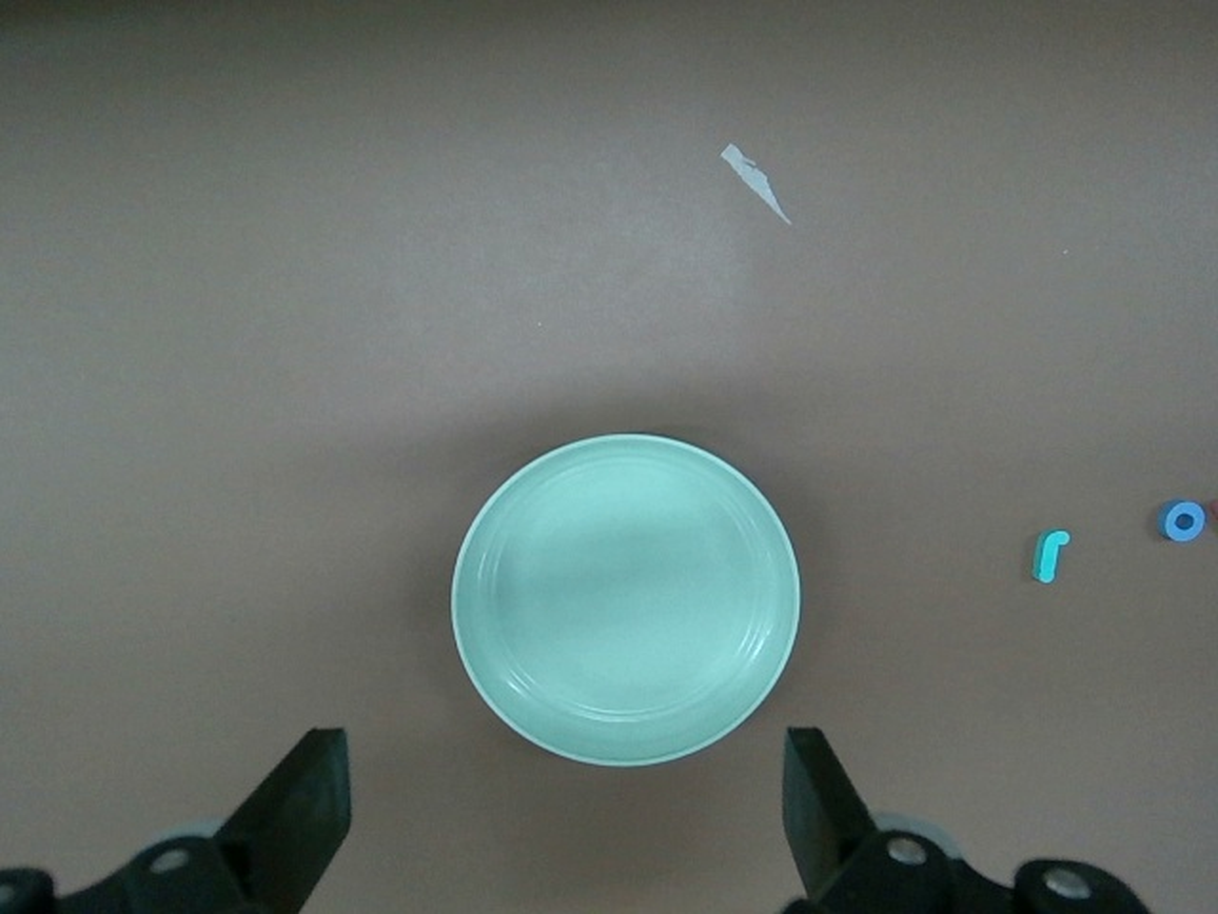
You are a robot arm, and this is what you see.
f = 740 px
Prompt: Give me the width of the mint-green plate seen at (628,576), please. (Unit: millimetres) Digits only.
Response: 196

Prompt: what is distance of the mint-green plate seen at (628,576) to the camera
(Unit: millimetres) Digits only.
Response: 439

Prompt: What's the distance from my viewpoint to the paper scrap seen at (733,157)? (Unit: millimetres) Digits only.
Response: 403

